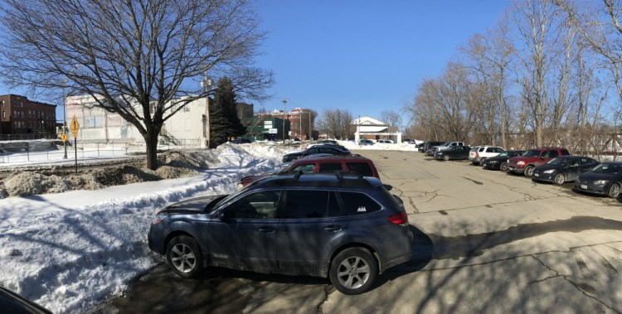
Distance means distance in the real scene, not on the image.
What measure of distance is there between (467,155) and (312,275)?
35.6 metres

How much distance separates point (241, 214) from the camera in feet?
16.3

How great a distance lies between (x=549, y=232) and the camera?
7559mm

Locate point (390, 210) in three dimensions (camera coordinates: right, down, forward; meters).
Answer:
(1.10, 0.75, 4.80)

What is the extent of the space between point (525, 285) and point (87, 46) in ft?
48.2

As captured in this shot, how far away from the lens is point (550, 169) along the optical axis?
1653 centimetres

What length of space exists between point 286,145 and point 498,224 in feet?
166

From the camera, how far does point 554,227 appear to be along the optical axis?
8008 mm

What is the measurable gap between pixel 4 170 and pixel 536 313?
25.9 meters

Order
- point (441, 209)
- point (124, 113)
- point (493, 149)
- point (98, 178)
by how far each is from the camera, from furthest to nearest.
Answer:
point (493, 149), point (124, 113), point (98, 178), point (441, 209)

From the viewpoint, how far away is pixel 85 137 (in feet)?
205

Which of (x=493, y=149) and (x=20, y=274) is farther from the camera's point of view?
(x=493, y=149)

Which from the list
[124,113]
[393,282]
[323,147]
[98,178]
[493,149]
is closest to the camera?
[393,282]

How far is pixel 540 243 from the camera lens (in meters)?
6.74

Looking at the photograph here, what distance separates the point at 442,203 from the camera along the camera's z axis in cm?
1108

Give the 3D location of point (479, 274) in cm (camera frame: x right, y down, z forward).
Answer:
(255, 178, 521)

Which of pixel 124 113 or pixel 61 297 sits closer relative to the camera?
pixel 61 297

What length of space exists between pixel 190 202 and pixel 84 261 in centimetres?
174

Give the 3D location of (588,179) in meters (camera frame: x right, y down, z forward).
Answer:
(10.39, 0.84, 12.91)

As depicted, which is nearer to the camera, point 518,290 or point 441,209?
point 518,290

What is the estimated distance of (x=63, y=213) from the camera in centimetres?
729

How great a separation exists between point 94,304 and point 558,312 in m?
5.71

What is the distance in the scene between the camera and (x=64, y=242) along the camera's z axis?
5473mm
